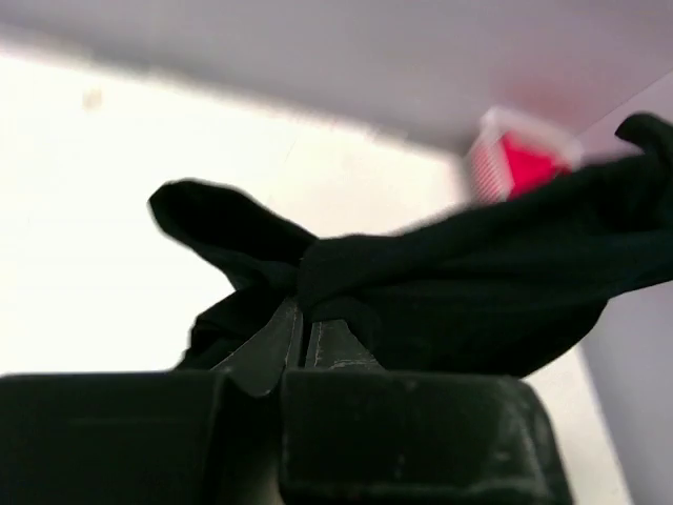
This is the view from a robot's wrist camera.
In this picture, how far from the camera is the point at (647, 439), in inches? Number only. 27.2
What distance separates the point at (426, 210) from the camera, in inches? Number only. 29.0
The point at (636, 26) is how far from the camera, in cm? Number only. 63.0
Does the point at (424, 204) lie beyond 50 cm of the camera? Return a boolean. true
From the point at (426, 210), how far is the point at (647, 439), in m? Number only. 0.535
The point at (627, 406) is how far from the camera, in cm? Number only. 72.0
